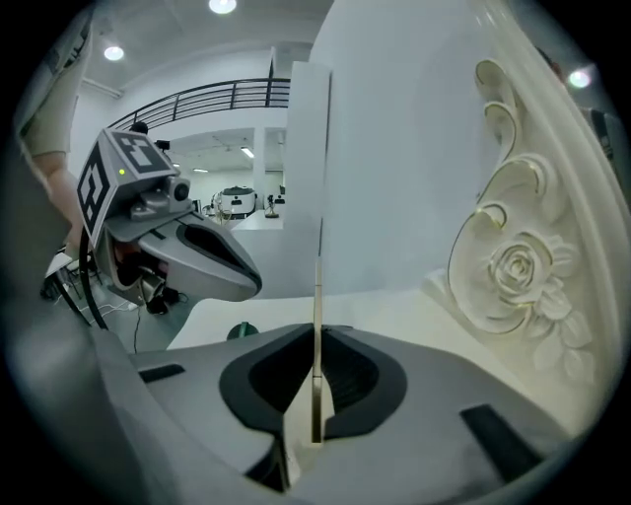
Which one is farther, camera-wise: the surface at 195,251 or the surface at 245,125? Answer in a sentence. The surface at 245,125 sits farther back.
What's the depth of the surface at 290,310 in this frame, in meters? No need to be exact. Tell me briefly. 0.29 meters from the camera.
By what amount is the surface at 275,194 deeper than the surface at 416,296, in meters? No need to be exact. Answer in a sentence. That's about 1.04 meters.
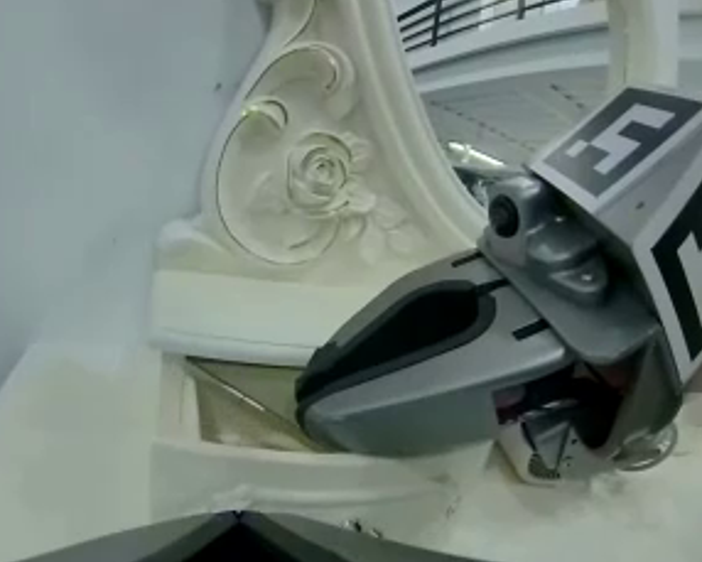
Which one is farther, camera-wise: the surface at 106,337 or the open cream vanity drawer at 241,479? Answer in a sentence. The surface at 106,337 sits farther back.
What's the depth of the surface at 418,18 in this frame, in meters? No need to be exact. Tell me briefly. 4.20 meters from the camera.
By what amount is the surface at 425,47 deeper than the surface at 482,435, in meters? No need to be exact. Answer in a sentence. That's about 3.98 meters.
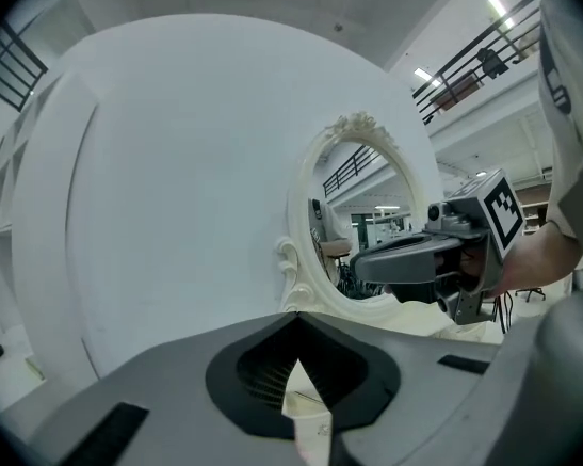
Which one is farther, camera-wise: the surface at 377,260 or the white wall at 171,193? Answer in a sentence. The white wall at 171,193 sits farther back.
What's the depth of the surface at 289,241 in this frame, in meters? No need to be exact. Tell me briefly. 0.41 meters from the camera.
